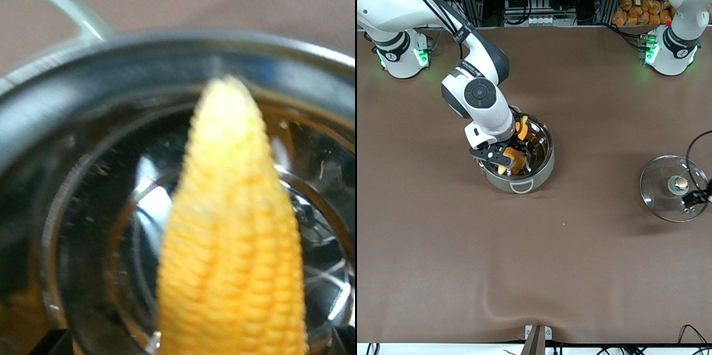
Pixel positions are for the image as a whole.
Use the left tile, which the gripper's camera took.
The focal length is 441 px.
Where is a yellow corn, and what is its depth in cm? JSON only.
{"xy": [232, 239], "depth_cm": 12.1}
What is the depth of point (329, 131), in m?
0.14
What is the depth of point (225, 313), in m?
0.13
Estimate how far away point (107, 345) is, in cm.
23.4
